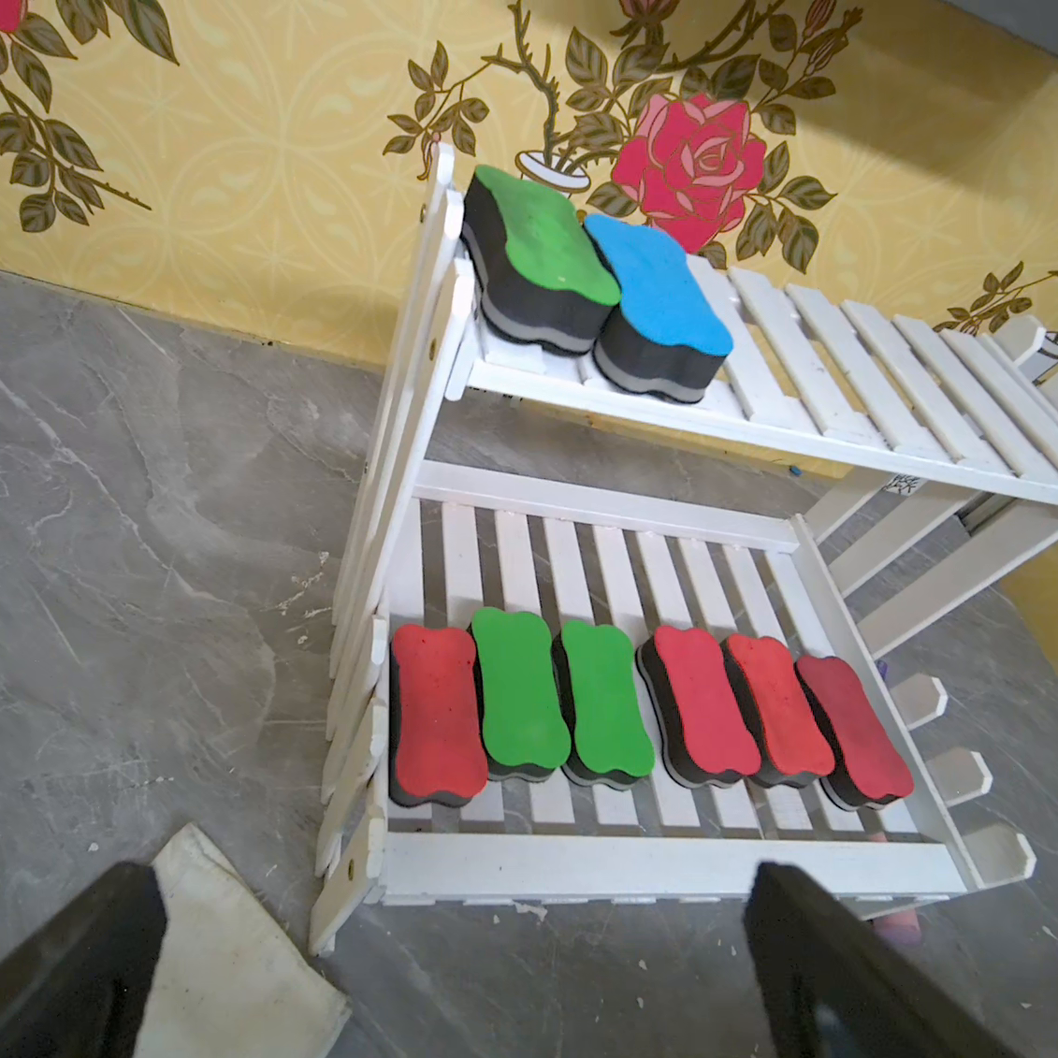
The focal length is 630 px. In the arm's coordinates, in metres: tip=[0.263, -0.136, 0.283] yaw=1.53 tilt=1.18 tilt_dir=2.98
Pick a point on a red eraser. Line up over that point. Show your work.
Red eraser: pixel (874, 769)
Going straight down, the gripper lands at: (290, 1033)
Offset right in the picture ≈ 0.252 m
Offset up in the picture ≈ 0.092 m
Picture right, in the arm's axes = (cos(yaw), sin(yaw)) = (cos(1.53), sin(1.53)) = (0.041, 0.999)
Picture up, in the arm's axes = (-sin(yaw), cos(yaw)) = (-0.999, 0.041)
Move = offset right × picture right + offset up × picture up = 0.252 × (0.041, 0.999) + 0.092 × (-0.999, 0.041) = (-0.082, 0.256) m
Goal = tip + move = (0.263, -0.136) + (-0.082, 0.256) = (0.181, 0.120) m
Distance to move = √((-0.082)² + 0.256²) = 0.269 m
Already lined up (within 0.02 m)? 0.269 ≥ 0.02, so no
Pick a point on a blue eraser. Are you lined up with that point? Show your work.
Blue eraser: pixel (661, 348)
Going straight down, the gripper lands at: (290, 1033)
Offset right in the picture ≈ 0.062 m
Offset up in the picture ≈ 0.137 m
Picture right, in the arm's axes = (cos(yaw), sin(yaw)) = (cos(1.53), sin(1.53)) = (0.041, 0.999)
Picture up, in the arm's axes = (-sin(yaw), cos(yaw)) = (-0.999, 0.041)
Move = offset right × picture right + offset up × picture up = 0.062 × (0.041, 0.999) + 0.137 × (-0.999, 0.041) = (-0.134, 0.068) m
Goal = tip + move = (0.263, -0.136) + (-0.134, 0.068) = (0.129, -0.068) m
Distance to move = √((-0.134)² + 0.068²) = 0.150 m
Lined up (within 0.02 m)? 0.150 ≥ 0.02, so no
